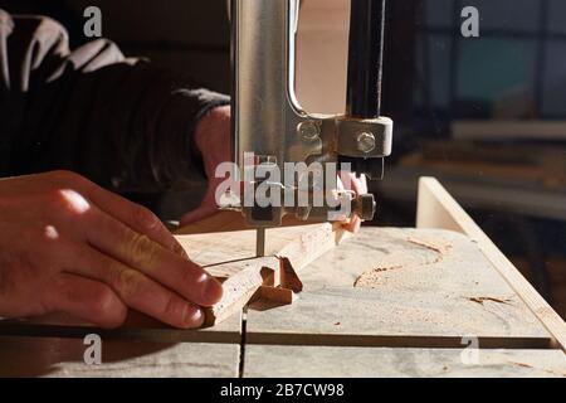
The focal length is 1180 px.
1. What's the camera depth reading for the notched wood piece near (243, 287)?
73 centimetres
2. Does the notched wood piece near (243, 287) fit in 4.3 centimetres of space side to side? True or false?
true
